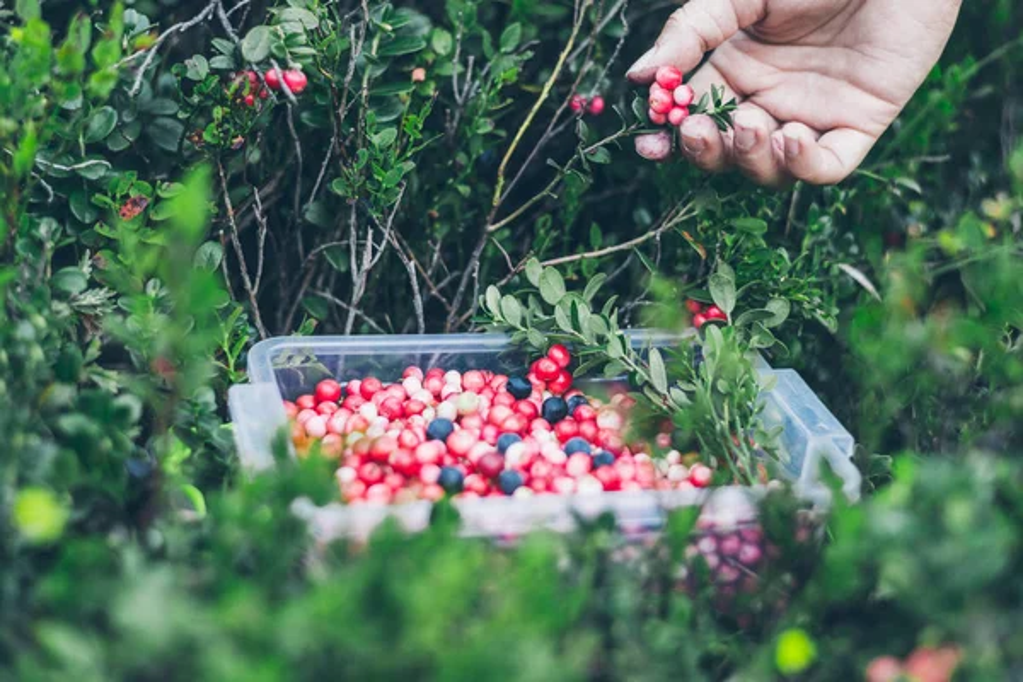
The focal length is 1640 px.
### How far into the scene is the thin twig at (x=241, y=254), counting from the camera?
Roughly 0.798 meters from the viewpoint.

### How far off is the spot at pixel (x=285, y=65) from whoever took this picture?
Looks like 0.783 meters.

### Kindly provide the distance between the spot at pixel (x=831, y=437) and the thin twig at (x=241, y=254).
Best guess: 0.294 meters.

### Tell me if the spot at pixel (x=425, y=246) is farther away than the spot at pixel (x=831, y=437).
yes

